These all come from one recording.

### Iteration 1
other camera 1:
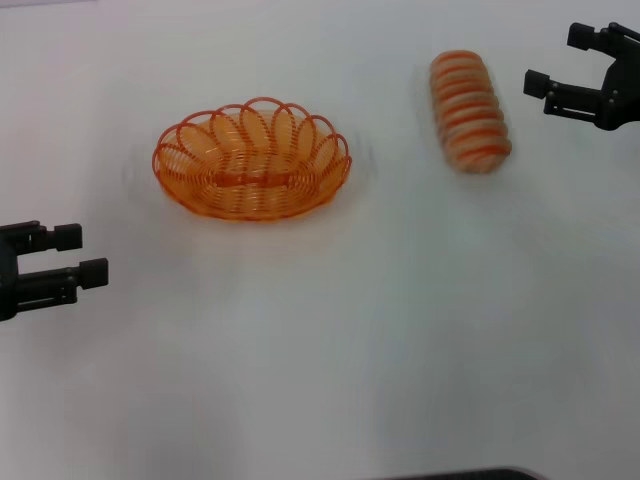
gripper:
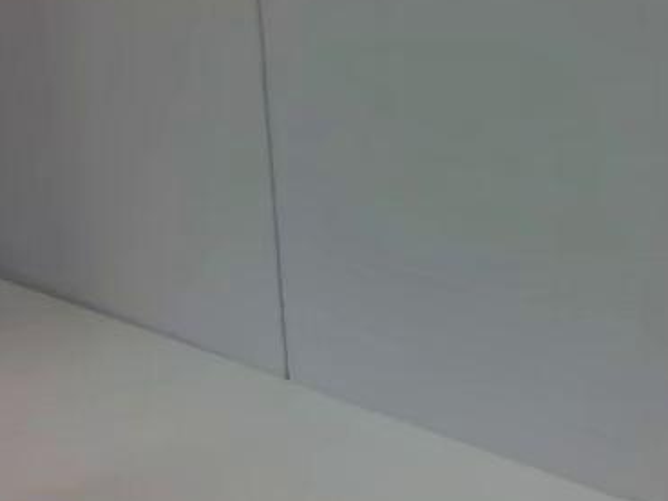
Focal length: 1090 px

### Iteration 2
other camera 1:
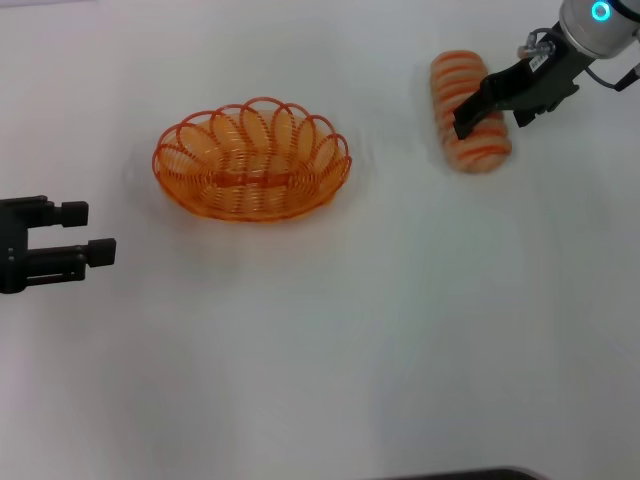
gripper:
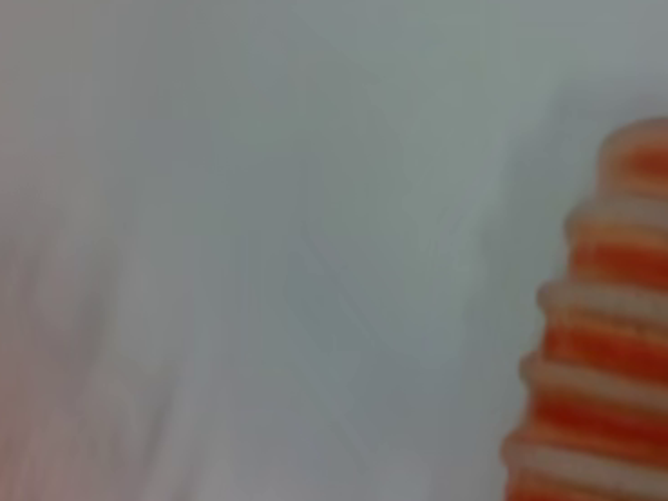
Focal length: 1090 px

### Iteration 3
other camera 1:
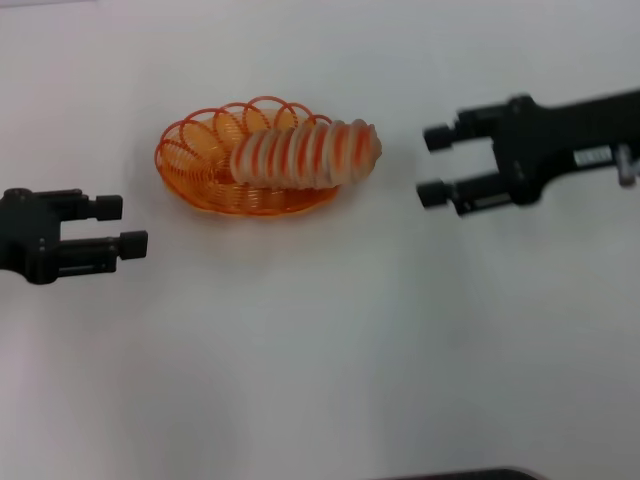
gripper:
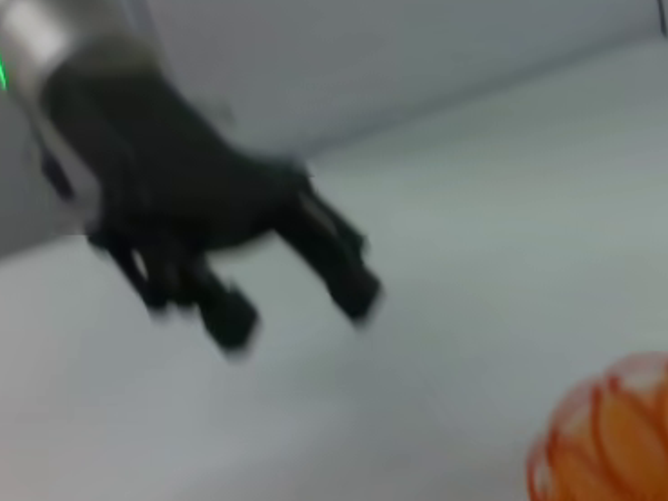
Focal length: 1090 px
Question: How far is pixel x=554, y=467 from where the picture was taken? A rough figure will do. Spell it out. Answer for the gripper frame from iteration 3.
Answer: three hundred seventy-eight millimetres

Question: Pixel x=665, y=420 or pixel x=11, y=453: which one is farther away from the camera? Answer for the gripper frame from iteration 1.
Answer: pixel x=11, y=453

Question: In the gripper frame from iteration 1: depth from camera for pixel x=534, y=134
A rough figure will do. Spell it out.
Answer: four hundred ninety millimetres

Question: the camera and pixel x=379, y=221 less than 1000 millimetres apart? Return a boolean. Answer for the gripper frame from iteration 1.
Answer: true

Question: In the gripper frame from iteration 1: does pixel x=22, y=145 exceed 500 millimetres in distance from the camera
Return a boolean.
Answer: true

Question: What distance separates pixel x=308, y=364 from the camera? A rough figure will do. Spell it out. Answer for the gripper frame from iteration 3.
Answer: five hundred seventy-seven millimetres

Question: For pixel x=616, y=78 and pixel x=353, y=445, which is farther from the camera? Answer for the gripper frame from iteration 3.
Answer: pixel x=616, y=78

